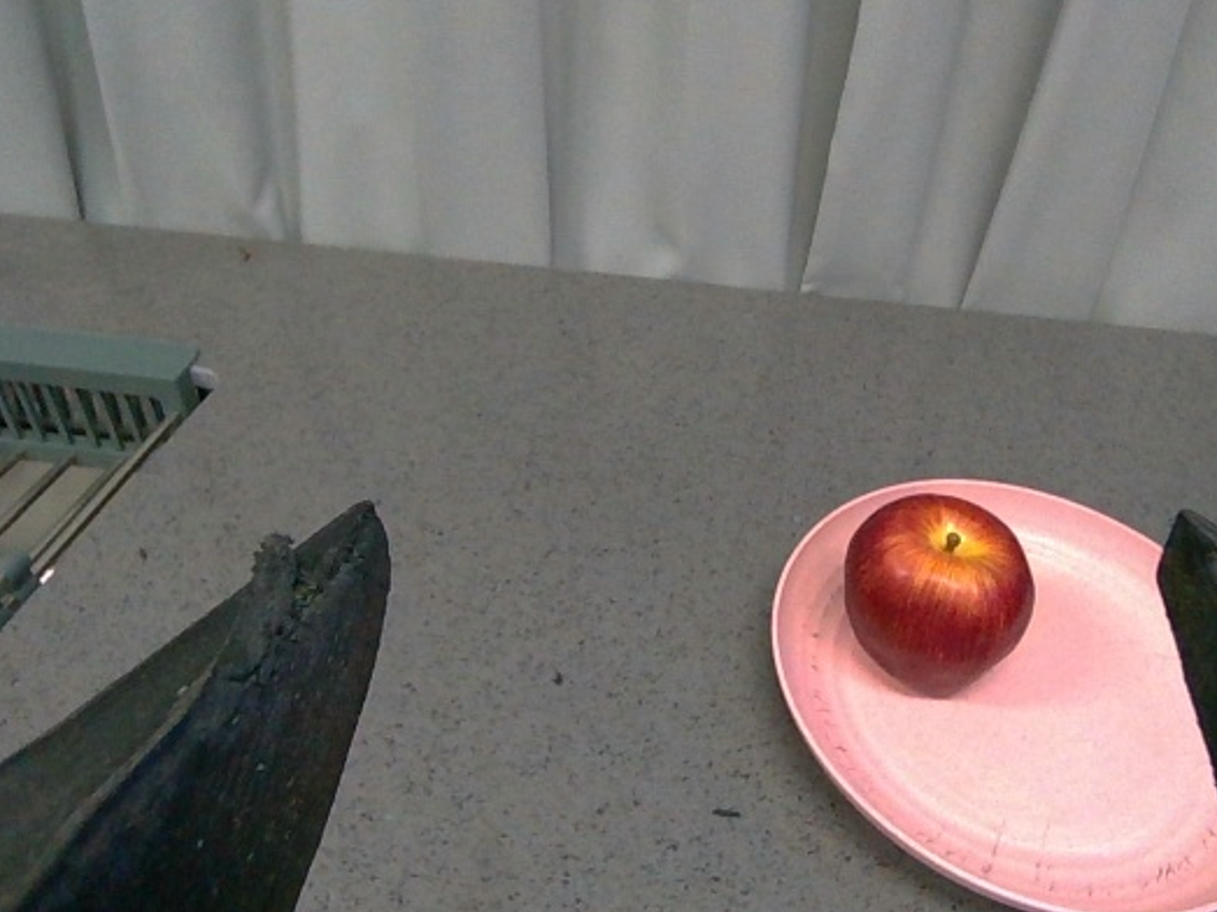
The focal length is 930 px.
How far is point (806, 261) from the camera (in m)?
0.73
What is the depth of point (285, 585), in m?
0.08
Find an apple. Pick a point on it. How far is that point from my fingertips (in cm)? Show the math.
Where the fingertips would meet: pixel (773, 541), depth ≈ 10.2 cm
Apple: pixel (938, 578), depth ≈ 38.1 cm
Forward = object depth − fingertip depth = 38.1 − 10.2 = 27.9 cm
Right of the fingertips ≈ 9.7 cm
Down from the fingertips ≈ 6.6 cm
Total distance = √(forward² + right² + down²) = √(27.9² + 9.7² + 6.6²) = 30.3 cm
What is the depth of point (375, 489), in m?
0.52
